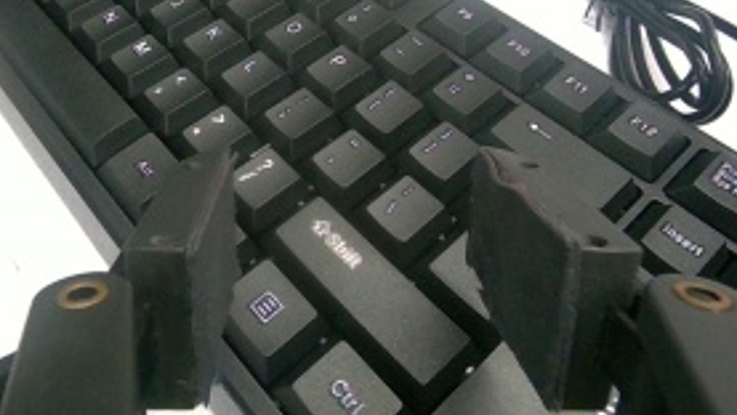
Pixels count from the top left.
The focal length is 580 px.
In a 1x2 grid whose cells are indexed by increasing x, which cell contains the keyboard seen at 187,19, column 0 or column 1?
column 0
If the photo were mistakenly rotated 180 degrees and then flipped left-to-right, which side of centre would the keyboard seen at 187,19 be on, left or right?
left
